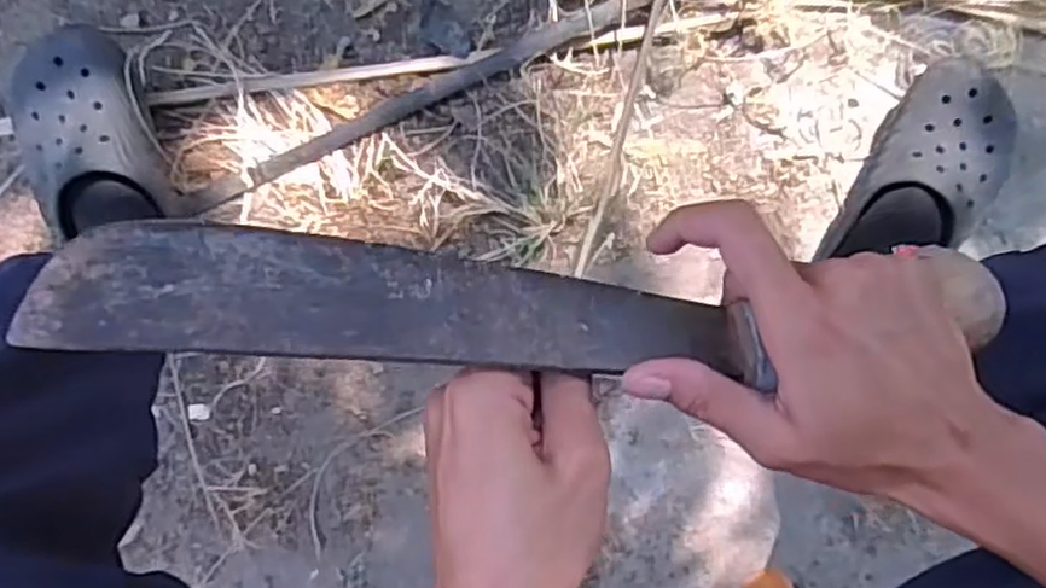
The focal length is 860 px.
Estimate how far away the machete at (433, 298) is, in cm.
34.2
